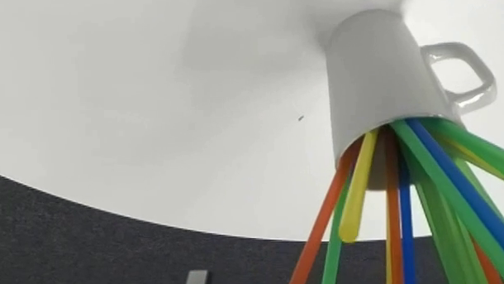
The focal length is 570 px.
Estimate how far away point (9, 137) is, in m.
0.475
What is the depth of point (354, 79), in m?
0.377
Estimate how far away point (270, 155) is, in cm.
54.7
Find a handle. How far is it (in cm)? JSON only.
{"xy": [473, 99], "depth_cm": 36.9}
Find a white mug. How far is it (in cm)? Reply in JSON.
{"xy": [385, 89], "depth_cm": 35.8}
